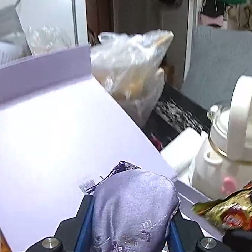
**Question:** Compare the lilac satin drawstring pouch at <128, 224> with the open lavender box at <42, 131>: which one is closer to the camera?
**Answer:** the lilac satin drawstring pouch

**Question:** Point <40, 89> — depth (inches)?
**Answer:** ~12.5 in

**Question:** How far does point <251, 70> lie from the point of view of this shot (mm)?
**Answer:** ~663 mm

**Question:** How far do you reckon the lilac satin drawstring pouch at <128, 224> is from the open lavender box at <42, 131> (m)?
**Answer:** ~0.217 m

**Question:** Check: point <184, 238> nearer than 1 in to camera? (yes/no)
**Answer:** no

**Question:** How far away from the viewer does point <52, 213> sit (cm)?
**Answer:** ~21.2 cm

